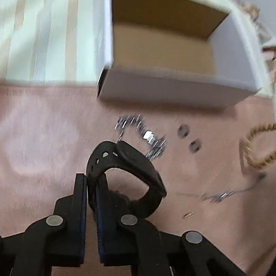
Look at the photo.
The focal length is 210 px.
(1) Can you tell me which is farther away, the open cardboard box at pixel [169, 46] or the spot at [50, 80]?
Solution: open cardboard box at pixel [169, 46]
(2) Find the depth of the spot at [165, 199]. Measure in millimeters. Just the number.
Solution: 264
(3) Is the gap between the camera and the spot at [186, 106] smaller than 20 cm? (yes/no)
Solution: No.
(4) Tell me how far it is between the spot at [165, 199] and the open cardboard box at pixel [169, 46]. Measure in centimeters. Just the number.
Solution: 22.6
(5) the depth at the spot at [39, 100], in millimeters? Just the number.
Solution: 235
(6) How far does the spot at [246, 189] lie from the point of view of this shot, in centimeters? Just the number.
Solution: 31.2
